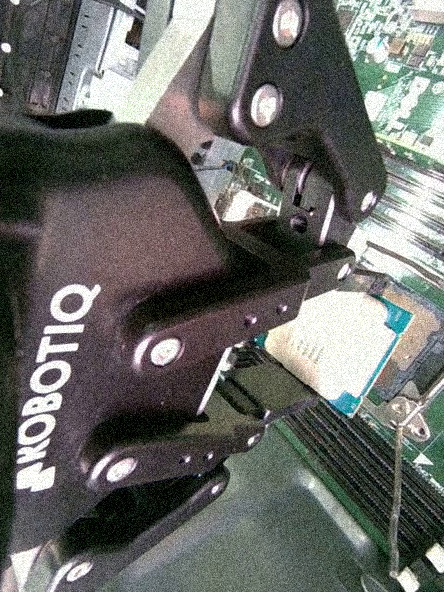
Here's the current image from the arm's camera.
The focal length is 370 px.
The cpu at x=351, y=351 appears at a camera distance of 128 mm.
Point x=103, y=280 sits 54 mm from the camera.
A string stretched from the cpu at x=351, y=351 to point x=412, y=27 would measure 169 mm.
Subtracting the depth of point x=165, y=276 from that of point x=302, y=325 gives 74 mm.
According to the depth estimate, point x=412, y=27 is 180 mm from the camera.
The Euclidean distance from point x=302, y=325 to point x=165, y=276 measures 85 mm.
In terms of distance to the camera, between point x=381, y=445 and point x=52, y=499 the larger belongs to point x=381, y=445.
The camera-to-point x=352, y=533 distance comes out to 192 mm.
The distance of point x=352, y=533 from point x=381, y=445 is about 52 mm.
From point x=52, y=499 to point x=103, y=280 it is 45 mm.
